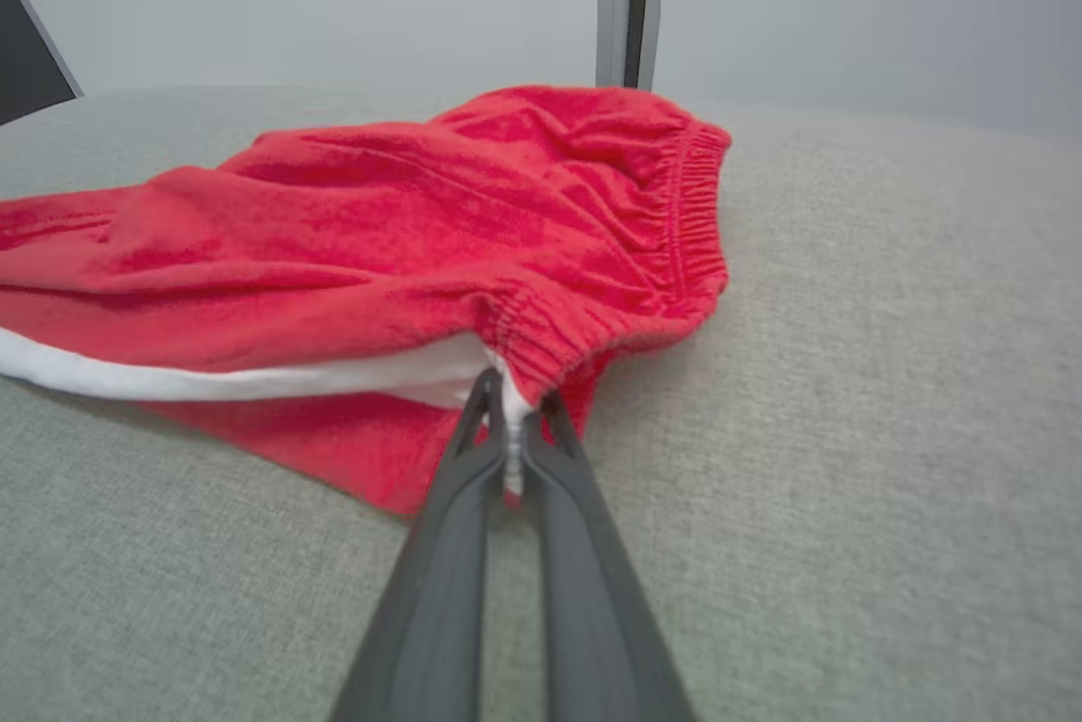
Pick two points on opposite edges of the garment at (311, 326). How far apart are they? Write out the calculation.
Physical size ≈ 24.2 cm
Edge pixels: (25, 378), (720, 252)
Size in the image = √((720 - 25)² + (378 - 252)²) = 706 px
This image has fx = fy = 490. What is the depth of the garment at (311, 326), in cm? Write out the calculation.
Distance = focal length · physical size / size in the image = 490 · 24.2 / 706 = 16.8 cm
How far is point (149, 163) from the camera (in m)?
0.303
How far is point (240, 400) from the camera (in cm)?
14.3
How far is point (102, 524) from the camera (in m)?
0.132
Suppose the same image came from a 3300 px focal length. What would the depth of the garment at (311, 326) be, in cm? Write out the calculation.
Distance = focal length · physical size / size in the image = 3300 · 24.2 / 706 = 113.1 cm
